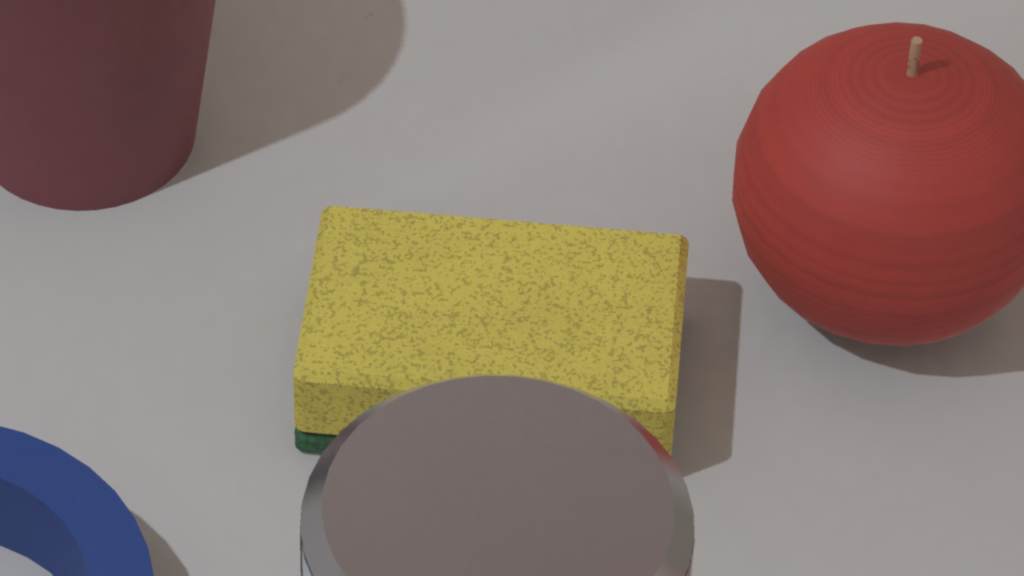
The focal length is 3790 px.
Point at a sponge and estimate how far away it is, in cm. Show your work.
Location: (486, 313)
Opposite edges: (301, 327), (679, 359)
Size in the image = √((679 − 301)² + (359 − 327)²) = 379 px
True size ≈ 8.5 cm
Depth = focal length × true size ÷ size in the image = 3790 × 8.5 ÷ 379 = 85.0 cm
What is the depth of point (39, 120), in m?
0.886
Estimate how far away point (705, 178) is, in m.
0.927
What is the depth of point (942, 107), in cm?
84.7
